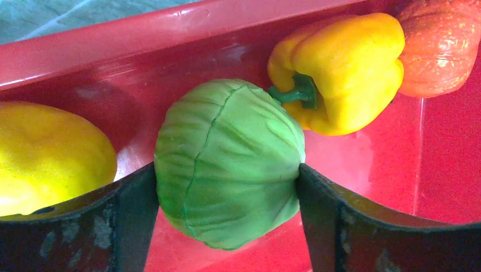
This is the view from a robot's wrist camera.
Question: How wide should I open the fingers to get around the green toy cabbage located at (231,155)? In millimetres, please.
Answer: Best guess: 72 millimetres.

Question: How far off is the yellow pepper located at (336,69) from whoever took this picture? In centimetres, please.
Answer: I'd say 12.6 centimetres.

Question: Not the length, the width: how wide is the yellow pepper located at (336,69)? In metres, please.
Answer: Something like 0.084 metres.

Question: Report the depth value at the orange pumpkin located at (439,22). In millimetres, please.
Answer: Roughly 156 millimetres.

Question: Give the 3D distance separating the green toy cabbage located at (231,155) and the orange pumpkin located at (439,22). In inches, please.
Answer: ~6.4 inches

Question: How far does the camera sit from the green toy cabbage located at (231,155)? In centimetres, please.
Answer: 10.8 centimetres from the camera.

